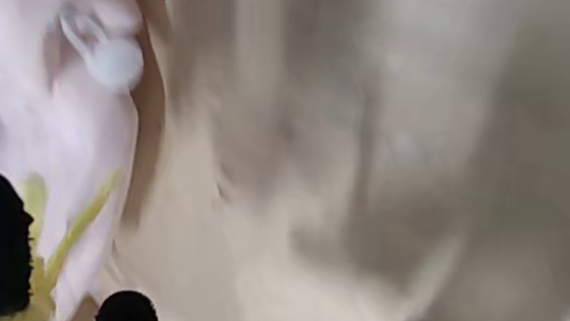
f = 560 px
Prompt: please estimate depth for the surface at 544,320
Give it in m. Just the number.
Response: 0.135

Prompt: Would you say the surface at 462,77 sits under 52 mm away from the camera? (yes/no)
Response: No.

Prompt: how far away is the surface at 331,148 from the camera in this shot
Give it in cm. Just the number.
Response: 15.8

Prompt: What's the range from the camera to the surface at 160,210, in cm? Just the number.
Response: 28.2

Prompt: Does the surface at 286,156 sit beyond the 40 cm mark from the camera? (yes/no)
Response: No.

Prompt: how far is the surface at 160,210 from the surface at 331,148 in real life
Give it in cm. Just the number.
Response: 14.7

